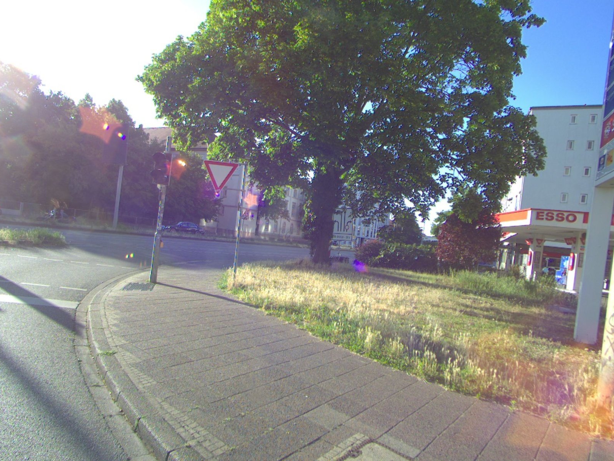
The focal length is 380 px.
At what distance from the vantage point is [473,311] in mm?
8456

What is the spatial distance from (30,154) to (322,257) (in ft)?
129

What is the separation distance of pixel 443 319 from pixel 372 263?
14616 mm

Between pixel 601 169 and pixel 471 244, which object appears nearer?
pixel 601 169

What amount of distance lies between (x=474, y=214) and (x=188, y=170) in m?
43.5

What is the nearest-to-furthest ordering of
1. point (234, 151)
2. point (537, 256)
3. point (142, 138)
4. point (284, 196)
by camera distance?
point (234, 151) → point (284, 196) → point (537, 256) → point (142, 138)

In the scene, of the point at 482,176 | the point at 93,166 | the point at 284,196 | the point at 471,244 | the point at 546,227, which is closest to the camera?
the point at 482,176

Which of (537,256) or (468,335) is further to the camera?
(537,256)

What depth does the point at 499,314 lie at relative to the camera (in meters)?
8.83

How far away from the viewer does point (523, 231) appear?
93.4 ft

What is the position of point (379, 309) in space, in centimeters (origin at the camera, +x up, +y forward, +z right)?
(-147, 740, 141)

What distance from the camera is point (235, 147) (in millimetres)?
10514

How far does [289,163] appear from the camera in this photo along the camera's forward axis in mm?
10345

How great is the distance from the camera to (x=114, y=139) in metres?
26.0

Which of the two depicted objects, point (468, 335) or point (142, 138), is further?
point (142, 138)

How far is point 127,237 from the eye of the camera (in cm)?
2457

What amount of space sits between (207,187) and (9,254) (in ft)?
141

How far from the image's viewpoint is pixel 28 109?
42470 millimetres

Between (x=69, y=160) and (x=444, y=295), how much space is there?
134ft

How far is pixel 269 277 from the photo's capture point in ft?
36.2

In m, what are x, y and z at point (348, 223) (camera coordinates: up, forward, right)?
(0.41, 23.64, 2.55)

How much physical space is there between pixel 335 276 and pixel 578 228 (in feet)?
55.1

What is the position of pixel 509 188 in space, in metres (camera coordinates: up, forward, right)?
(1.30, 12.56, 6.50)
